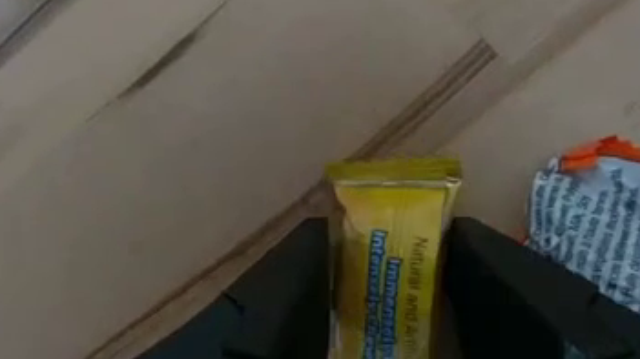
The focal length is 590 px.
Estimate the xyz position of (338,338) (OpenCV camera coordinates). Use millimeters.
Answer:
(3, 26, 101)

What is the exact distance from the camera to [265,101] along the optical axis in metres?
0.112

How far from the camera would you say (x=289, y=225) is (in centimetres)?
11.2

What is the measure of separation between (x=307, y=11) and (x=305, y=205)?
0.037 meters

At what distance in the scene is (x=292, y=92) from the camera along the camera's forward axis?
0.366 ft

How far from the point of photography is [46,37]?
0.117m

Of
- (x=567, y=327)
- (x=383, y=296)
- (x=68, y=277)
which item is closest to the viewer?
(x=567, y=327)

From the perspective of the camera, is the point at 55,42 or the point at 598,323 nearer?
the point at 598,323

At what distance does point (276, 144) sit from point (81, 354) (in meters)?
0.056

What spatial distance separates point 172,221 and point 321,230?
1.29 inches

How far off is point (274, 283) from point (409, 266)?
1.07 inches

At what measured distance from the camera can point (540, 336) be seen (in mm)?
69

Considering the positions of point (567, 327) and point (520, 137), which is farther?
point (520, 137)

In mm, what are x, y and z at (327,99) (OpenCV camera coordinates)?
(1, -15, 111)

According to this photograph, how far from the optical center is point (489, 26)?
0.107 m

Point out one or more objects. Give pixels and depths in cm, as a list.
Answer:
- orange-and-white candy (637, 246): 8.9 cm
- yellow wrapped candy (391, 287): 9.7 cm

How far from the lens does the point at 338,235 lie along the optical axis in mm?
101

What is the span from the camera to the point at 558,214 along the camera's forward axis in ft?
0.313
